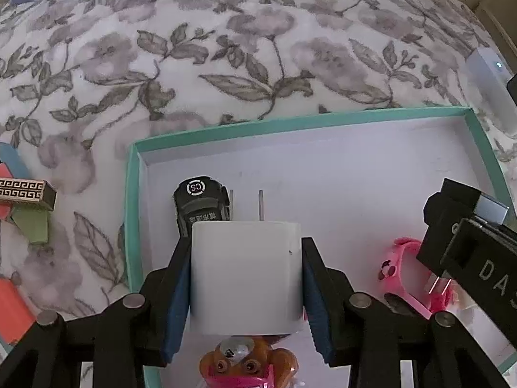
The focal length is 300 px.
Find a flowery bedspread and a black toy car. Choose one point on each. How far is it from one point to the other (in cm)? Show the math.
Flowery bedspread: at (75, 75), depth ≈ 24.0 cm
Black toy car: at (200, 199), depth ≈ 17.4 cm
Difference across the image ≈ 17.4 cm
Depth difference = 24.0 - 17.4 = 6.6 cm
Distance = sqrt(difference across the image^2 + depth difference^2) = sqrt(17.4^2 + 6.6^2) = 18.6 cm
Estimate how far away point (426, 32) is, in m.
0.297
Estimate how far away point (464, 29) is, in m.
0.320
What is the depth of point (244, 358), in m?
0.115
